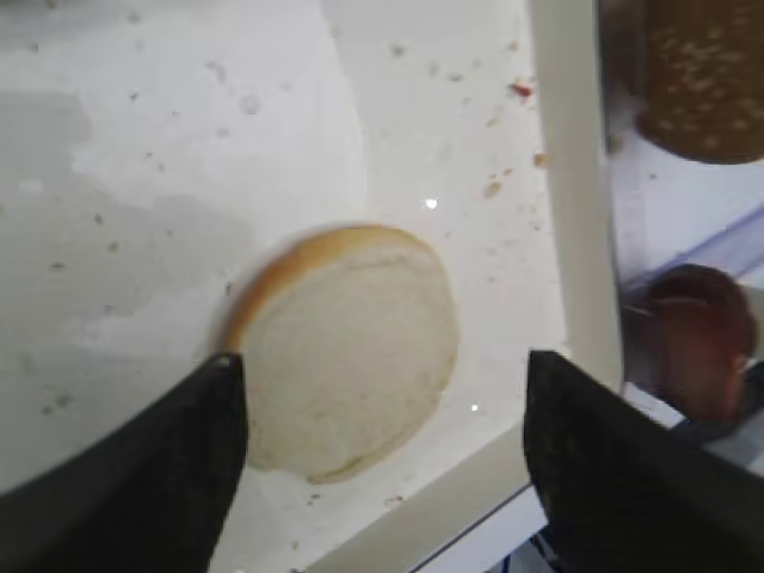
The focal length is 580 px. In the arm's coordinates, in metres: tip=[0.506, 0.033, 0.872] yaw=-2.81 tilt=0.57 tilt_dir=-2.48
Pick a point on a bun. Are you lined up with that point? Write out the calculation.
Bun: pixel (349, 349)
Spot straight below the gripper: (245, 299)
Gap right in the image: about 0.038 m
Gap up in the image: about -0.025 m
Image right, in the arm's axes = (cos(yaw), sin(yaw)) = (cos(-2.81), sin(-2.81)) = (-0.946, -0.326)
Image up, in the arm's axes = (-sin(yaw), cos(yaw)) = (0.326, -0.946)
Move = gap right * image right + gap up * image up = 0.038 * (-0.946, -0.326) + (-0.025) * (0.326, -0.946) = (-0.044, 0.011) m
Target = tip + move = (0.506, 0.033) + (-0.044, 0.011) = (0.462, 0.044) m
Distance to move = sqrt((-0.044)^2 + 0.011^2) = 0.045 m
Lined up (within 0.02 m)? 0.045 >= 0.02, so no
